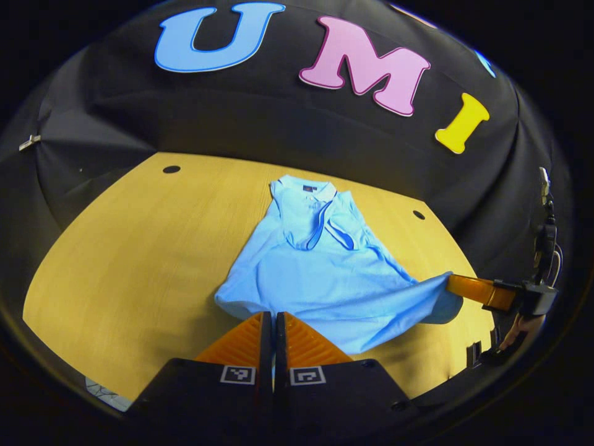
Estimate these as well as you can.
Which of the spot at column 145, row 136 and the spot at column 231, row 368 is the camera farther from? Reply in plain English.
I'd go with the spot at column 145, row 136.
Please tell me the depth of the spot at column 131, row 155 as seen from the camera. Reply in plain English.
I'd say 46.5 centimeters.
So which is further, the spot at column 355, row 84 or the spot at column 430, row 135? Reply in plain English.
It's the spot at column 430, row 135.
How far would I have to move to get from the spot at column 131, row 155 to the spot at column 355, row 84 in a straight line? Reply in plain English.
Best guess: 72.6 centimeters.
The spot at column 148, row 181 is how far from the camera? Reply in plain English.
That's 40.2 centimeters.
